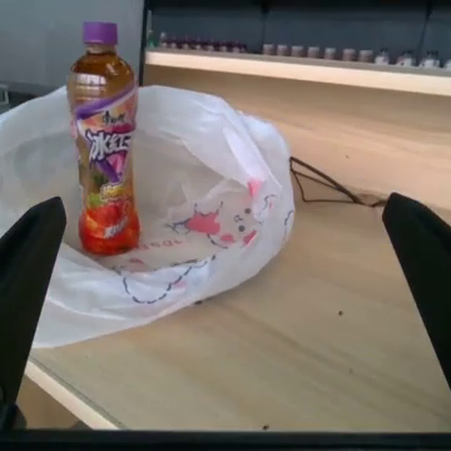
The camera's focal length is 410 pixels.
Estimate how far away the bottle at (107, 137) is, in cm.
37.3
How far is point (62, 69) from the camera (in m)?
0.66
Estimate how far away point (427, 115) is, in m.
0.53
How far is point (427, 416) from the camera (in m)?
0.26
